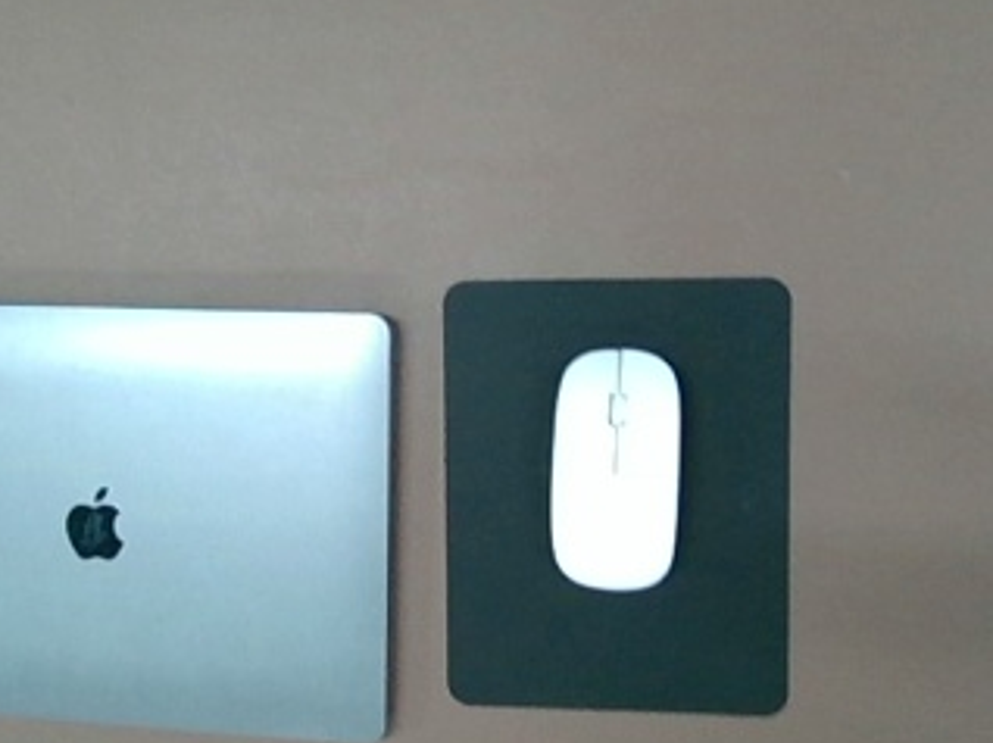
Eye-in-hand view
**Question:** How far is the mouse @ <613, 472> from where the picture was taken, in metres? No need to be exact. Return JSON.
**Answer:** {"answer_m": 0.57}

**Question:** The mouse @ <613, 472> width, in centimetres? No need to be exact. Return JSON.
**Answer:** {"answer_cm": 6}

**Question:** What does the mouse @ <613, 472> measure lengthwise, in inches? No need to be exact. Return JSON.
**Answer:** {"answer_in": 5}

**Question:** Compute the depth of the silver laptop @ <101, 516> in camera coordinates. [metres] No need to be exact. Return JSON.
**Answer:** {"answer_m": 0.61}

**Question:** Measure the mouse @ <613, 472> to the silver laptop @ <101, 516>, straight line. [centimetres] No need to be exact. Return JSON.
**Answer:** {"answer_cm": 26}

